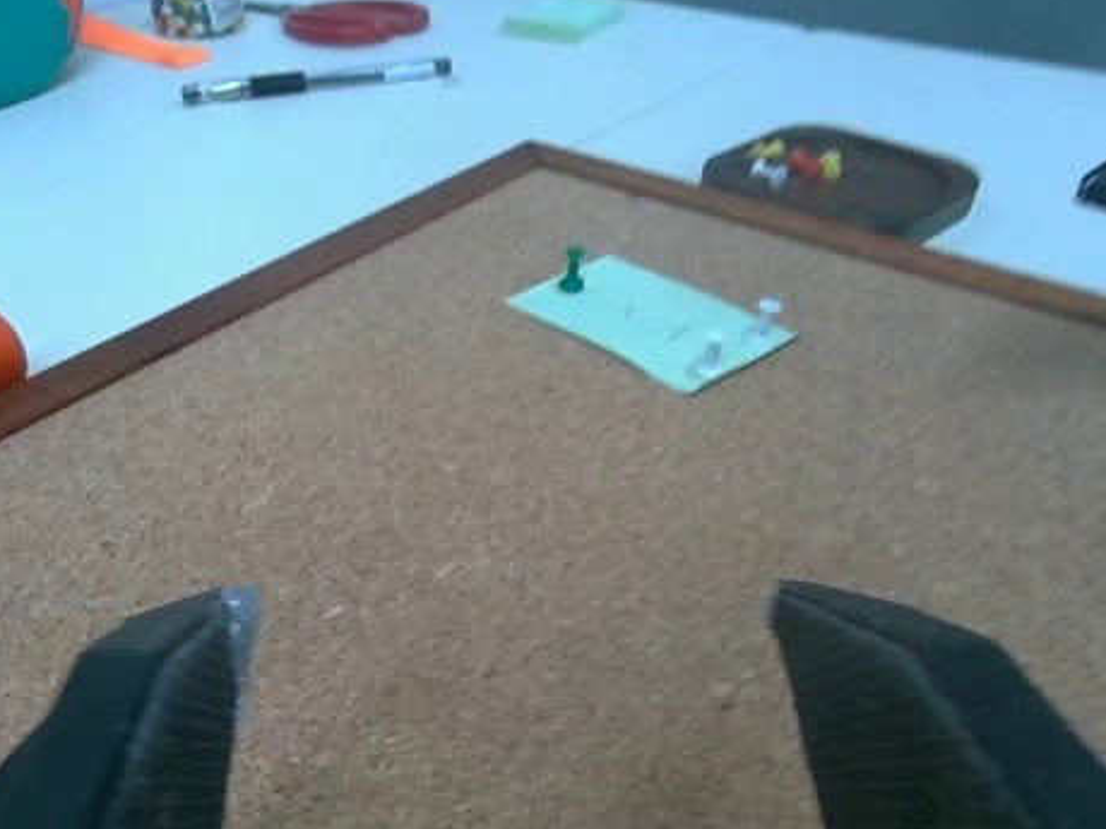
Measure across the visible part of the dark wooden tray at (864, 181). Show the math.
Physical size ≈ 9.4 cm
Edge pixels: (736, 148), (971, 209)
Size in pixels = √((971 − 736)² + (209 − 148)²) = 243 px
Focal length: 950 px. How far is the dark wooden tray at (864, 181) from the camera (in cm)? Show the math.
Distance from the camera = focal length × physical size / size in pixels = 950 × 9.4 / 243 = 36.7 cm
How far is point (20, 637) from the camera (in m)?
0.19
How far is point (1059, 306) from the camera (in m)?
0.29
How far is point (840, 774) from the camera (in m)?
0.09
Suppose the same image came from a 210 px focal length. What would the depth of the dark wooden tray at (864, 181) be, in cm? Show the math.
Distance from the camera = focal length × physical size / size in pixels = 210 × 9.4 / 243 = 8.1 cm
